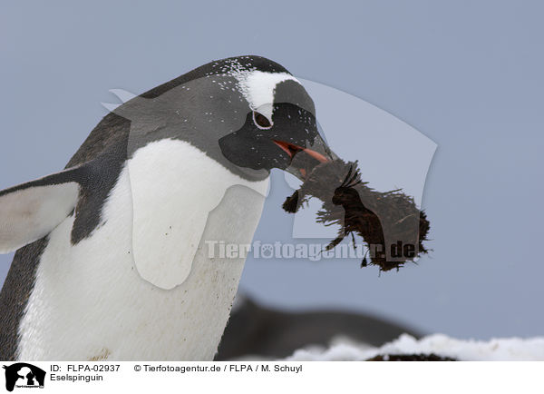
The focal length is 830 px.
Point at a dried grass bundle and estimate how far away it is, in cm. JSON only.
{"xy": [364, 213], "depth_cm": 76.8}
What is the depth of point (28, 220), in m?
0.782
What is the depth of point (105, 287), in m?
0.791
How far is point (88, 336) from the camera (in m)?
0.797
